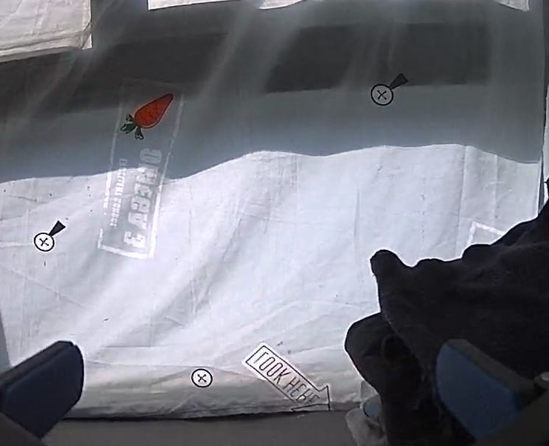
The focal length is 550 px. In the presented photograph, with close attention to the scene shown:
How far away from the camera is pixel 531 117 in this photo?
656mm

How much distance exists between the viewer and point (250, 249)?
711mm

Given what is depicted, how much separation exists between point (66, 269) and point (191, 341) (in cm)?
19.9

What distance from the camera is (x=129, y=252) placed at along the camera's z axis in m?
0.70

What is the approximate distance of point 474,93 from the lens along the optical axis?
2.153ft

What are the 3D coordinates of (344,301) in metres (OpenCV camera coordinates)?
(0.095, 0.106, 0.738)

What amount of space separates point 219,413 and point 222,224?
0.27 meters

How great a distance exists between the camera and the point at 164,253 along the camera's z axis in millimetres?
704

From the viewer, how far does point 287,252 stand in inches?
28.16

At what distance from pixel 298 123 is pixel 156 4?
0.23 metres

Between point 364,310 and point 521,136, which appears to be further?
point 364,310

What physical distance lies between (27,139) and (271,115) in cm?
31.6

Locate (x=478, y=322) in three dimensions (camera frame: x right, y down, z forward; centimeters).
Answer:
(17.1, 8.4, 43.7)

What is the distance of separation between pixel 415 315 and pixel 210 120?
0.35 metres

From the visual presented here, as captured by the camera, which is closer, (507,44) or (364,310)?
(507,44)

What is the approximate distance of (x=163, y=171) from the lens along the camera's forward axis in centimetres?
67.3

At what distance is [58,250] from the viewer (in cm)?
69.4

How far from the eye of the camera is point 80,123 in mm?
655

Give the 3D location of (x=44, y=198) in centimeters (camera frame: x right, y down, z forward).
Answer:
(-30.0, -3.0, 67.6)

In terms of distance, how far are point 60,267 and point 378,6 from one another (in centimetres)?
53.3
